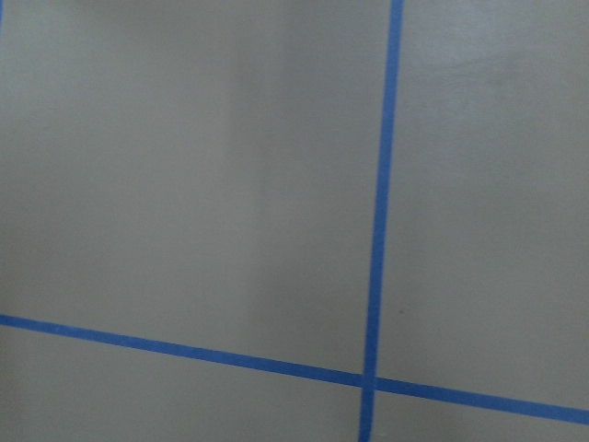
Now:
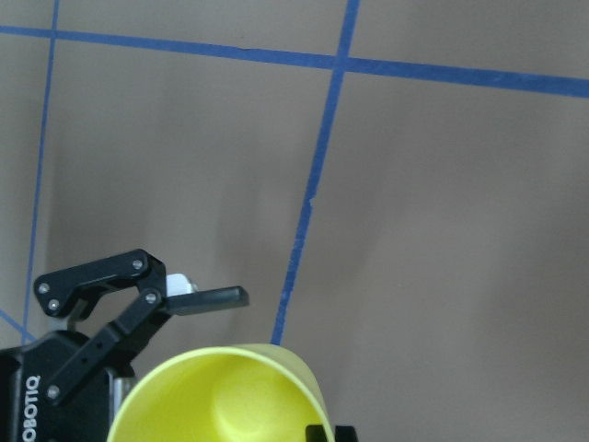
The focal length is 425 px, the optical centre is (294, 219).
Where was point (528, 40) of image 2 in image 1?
[60, 303]
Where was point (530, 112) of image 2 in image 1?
[66, 350]
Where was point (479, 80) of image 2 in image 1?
[37, 328]
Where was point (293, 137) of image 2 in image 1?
out of view
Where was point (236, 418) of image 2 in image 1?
out of view
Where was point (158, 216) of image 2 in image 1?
out of view
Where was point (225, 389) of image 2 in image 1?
out of view
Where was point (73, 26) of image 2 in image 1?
out of view
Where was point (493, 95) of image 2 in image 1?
[46, 338]
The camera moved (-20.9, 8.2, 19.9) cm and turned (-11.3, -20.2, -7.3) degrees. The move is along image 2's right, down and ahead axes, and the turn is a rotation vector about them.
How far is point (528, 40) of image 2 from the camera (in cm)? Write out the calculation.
In image 1: (60, 303)
Lens distortion: small
Corrected for the turn = (60, 303) rotated by (11.3, 20.2, 7.3) degrees = (229, 195)
Shift in x = 229 - 528 = -299 px
Pixels from centre = 229 - 294 = -65 px
Depth = (focal length · move right - pixels from centre · move ahead) / shift = (425 · (-20.9) - (-65) · 19.9) / (-299) = (-8882.5 - (-1293.5)) / (-299) = -7589 / (-299) = 25.4 cm
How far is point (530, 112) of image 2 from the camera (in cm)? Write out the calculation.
In image 1: (66, 350)
Lens distortion: small
Corrected for the turn = (66, 350) rotated by (11.3, 20.2, 7.3) degrees = (231, 236)
Shift in x = 231 - 530 = -299 px
Pixels from centre = 231 - 294 = -63 px
Depth = (focal length · move right - pixels from centre · move ahead) / shift = (425 · (-20.9) - (-63) · 19.9) / (-299) = (-8882.5 - (-1253.7)) / (-299) = -7628.8 / (-299) = 25.5 cm
